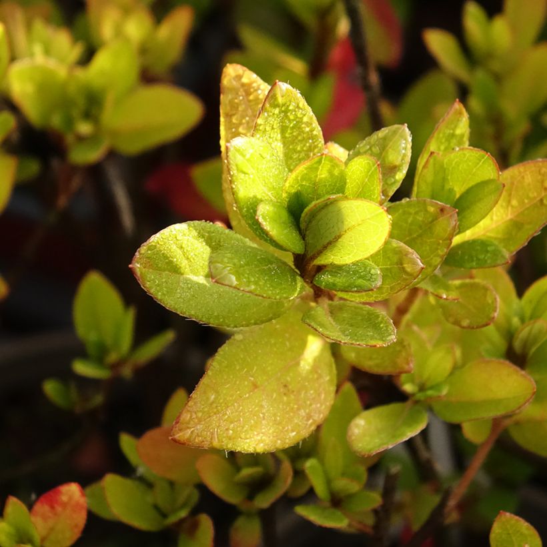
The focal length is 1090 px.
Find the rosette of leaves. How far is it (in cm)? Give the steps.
Pixel: (103, 342)
Opposite edges: (79, 410), (120, 294)
Size in the image = sqrt((120 - 79)^2 + (410 - 294)^2) = 123 px
Actual size ≈ 2.3 cm
Distance = focal length * actual size / size in the image = 1090 * 2.3 / 123 = 20.4 cm
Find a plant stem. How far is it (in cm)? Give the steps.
Pixel: (475, 465)
Opposite edges: (445, 516), (503, 418)
Size in the image = sqrt((503 - 445)^2 + (516 - 418)^2) = 114 px
Actual size ≈ 1.8 cm
Distance = focal length * actual size / size in the image = 1090 * 1.8 / 114 = 17.2 cm
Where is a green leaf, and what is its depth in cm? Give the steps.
Pixel: (261, 391)
Opposite edges: (178, 441), (327, 345)
Size in the image = sqrt((327 - 178)^2 + (441 - 345)^2) = 177 px
Actual size ≈ 2.5 cm
Distance = focal length * actual size / size in the image = 1090 * 2.5 / 177 = 15.4 cm
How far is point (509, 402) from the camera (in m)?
0.157
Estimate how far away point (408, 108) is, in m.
0.249
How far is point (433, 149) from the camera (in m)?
0.156
